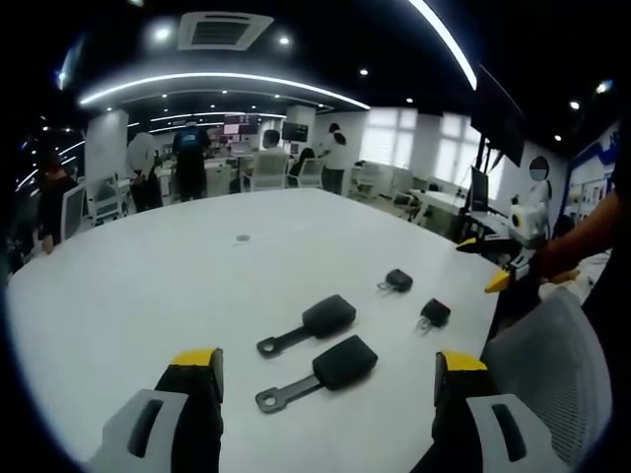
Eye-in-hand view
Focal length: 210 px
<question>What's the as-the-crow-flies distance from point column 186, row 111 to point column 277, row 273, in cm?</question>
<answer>530.9</answer>
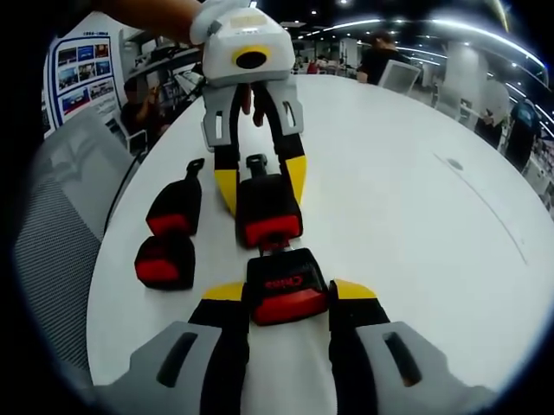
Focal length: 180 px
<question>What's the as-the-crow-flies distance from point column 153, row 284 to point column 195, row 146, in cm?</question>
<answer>29.1</answer>
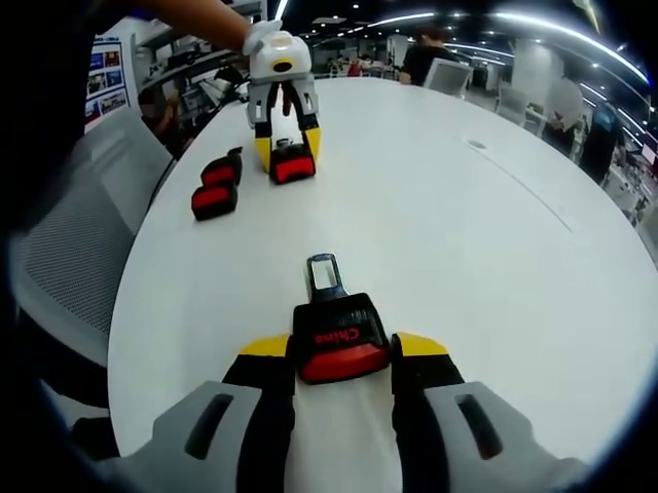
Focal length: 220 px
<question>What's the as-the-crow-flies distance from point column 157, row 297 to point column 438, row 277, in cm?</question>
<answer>25.2</answer>
